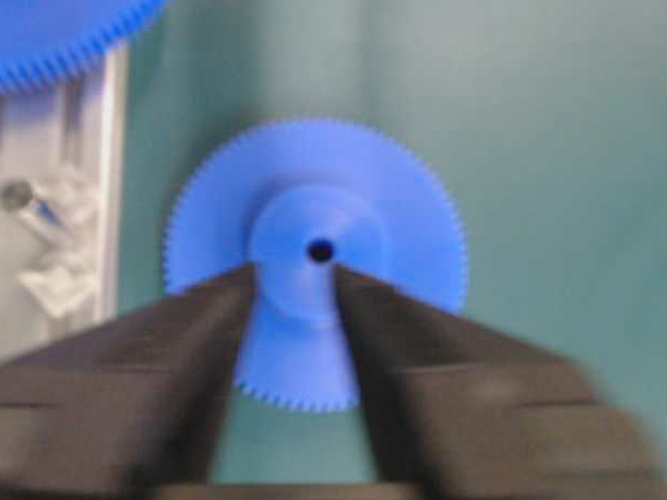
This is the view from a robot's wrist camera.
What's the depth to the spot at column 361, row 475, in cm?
It's roughly 25.1 cm from the lens.
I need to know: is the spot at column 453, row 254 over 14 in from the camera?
No
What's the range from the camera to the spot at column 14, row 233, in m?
It's about 0.250 m away.
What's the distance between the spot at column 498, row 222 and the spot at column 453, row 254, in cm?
Approximately 3.3 cm.
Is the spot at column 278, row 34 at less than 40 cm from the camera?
Yes
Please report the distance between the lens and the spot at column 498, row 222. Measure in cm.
Its depth is about 28.4 cm.
